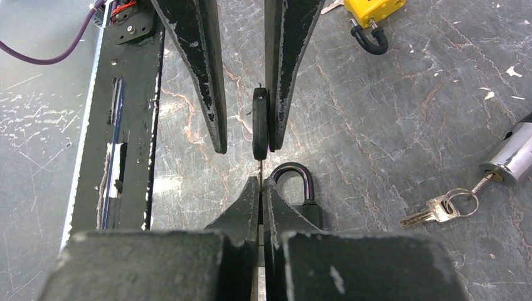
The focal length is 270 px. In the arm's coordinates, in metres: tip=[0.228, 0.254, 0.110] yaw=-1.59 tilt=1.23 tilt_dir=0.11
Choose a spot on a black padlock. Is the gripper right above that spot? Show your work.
Black padlock: pixel (309, 209)
Spot straight below the gripper: (300, 204)
Offset right in the image ≈ 0.011 m
Offset up in the image ≈ -0.007 m
Image right, in the arm's axes = (cos(yaw), sin(yaw)) = (cos(-1.59), sin(-1.59)) = (-0.019, -1.000)
Image up, in the arm's axes = (-sin(yaw), cos(yaw)) = (1.000, -0.019)
Move = offset right × image right + offset up × image up = 0.011 × (-0.019, -1.000) + (-0.007) × (1.000, -0.019) = (-0.007, -0.011) m
Goal = tip + move = (0.228, 0.254) + (-0.007, -0.011) = (0.221, 0.243) m
Length of the move = √((-0.007)² + (-0.011)²) = 0.013 m
Lined up (within 0.02 m)? 0.013 < 0.02, so yes
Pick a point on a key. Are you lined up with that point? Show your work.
Key: pixel (435, 213)
Spot straight below the gripper: (300, 204)
Offset right in the image ≈ 0.102 m
Offset up in the image ≈ -0.011 m
Image right, in the arm's axes = (cos(yaw), sin(yaw)) = (cos(-1.59), sin(-1.59)) = (-0.019, -1.000)
Image up, in the arm's axes = (-sin(yaw), cos(yaw)) = (1.000, -0.019)
Move = offset right × image right + offset up × image up = 0.102 × (-0.019, -1.000) + (-0.011) × (1.000, -0.019) = (-0.013, -0.102) m
Goal = tip + move = (0.228, 0.254) + (-0.013, -0.102) = (0.215, 0.152) m
Length of the move = √((-0.013)² + (-0.102)²) = 0.103 m
Lined up (within 0.02 m)? 0.103 ≥ 0.02, so no
